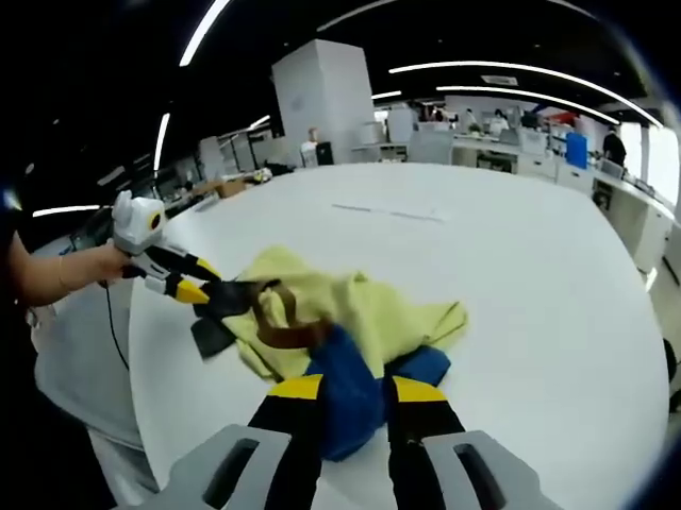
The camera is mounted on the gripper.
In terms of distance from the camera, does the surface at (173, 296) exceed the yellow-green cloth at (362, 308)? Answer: Yes.
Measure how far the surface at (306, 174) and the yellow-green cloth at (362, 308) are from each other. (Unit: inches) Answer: Straight line: 44.5 in.
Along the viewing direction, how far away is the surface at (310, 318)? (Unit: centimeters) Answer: 21.8 cm, roughly.
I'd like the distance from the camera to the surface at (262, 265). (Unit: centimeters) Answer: Approximately 32.2 cm.
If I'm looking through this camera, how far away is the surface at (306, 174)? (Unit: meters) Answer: 1.121 m, roughly.
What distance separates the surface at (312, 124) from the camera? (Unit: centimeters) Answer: About 253.2 cm.
